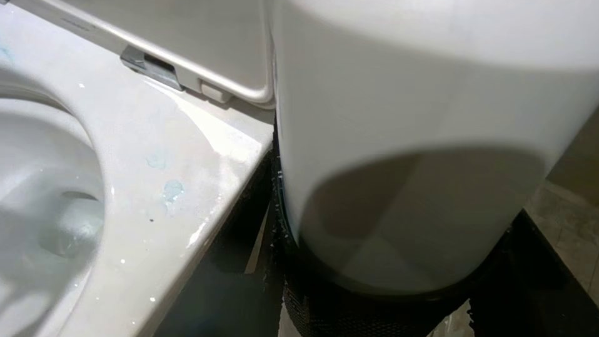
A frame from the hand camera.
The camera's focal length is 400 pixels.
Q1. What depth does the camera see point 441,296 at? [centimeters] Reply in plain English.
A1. Roughly 8.3 cm from the viewpoint.

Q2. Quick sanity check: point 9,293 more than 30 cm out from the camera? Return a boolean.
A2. True

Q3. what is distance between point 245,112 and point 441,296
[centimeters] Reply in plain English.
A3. Somewhere around 27.4 cm.

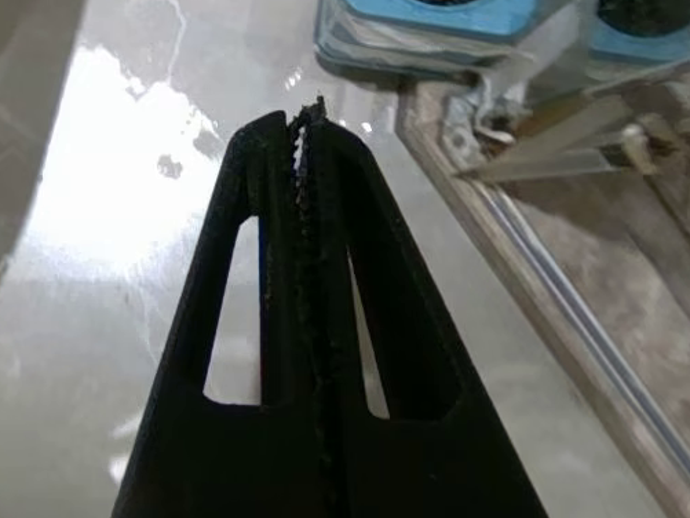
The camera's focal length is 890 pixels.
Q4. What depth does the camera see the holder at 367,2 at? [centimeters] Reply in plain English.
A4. Roughly 44.2 cm from the viewpoint.

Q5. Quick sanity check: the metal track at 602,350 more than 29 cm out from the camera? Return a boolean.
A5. True

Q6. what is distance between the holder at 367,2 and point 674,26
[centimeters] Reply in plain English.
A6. Somewhere around 15.5 cm.

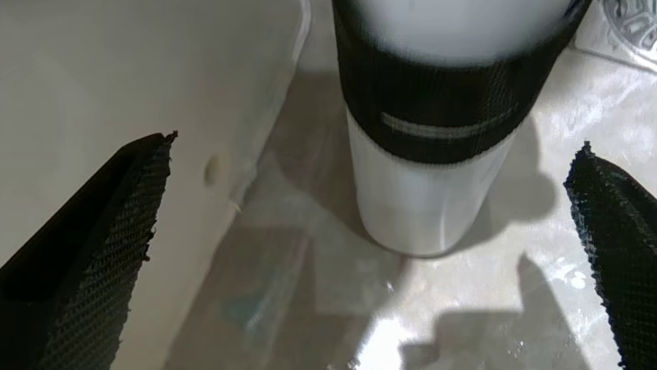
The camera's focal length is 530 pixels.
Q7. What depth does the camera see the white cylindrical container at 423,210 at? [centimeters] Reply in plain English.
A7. Roughly 19.5 cm from the viewpoint.

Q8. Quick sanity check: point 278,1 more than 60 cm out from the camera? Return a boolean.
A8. False

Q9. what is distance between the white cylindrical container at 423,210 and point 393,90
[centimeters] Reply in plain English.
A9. Somewhere around 7.5 cm.

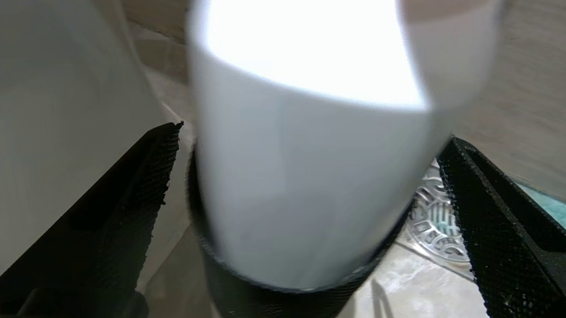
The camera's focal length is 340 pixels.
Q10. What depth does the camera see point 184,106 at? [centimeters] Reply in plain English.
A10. Roughly 41.0 cm from the viewpoint.

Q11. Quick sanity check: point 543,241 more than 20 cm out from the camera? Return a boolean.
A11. False

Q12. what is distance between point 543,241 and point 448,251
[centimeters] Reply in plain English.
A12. Somewhere around 24.7 cm.

